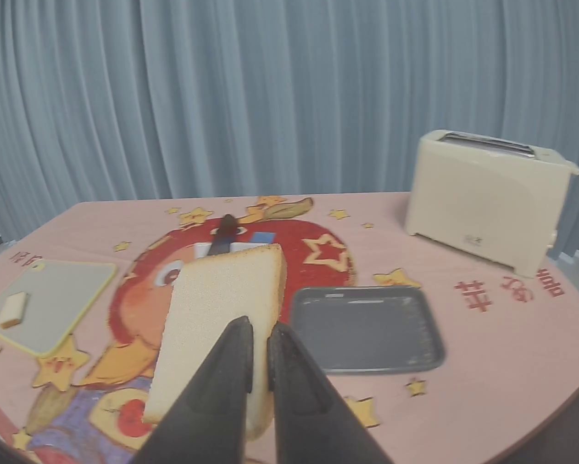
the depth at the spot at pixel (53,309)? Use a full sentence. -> The camera sees the spot at pixel (53,309) at a depth of 25.4 cm.
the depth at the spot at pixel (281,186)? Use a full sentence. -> The camera sees the spot at pixel (281,186) at a depth of 108.6 cm.
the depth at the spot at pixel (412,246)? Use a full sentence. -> The camera sees the spot at pixel (412,246) at a depth of 36.8 cm.
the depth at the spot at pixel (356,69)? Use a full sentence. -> The camera sees the spot at pixel (356,69) at a depth of 78.6 cm.
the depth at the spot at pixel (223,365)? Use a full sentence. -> The camera sees the spot at pixel (223,365) at a depth of 6.6 cm.
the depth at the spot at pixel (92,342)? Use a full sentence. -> The camera sees the spot at pixel (92,342) at a depth of 22.7 cm.
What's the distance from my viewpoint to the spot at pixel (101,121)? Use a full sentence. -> From where the picture was taken, the spot at pixel (101,121) is about 96.9 cm away.
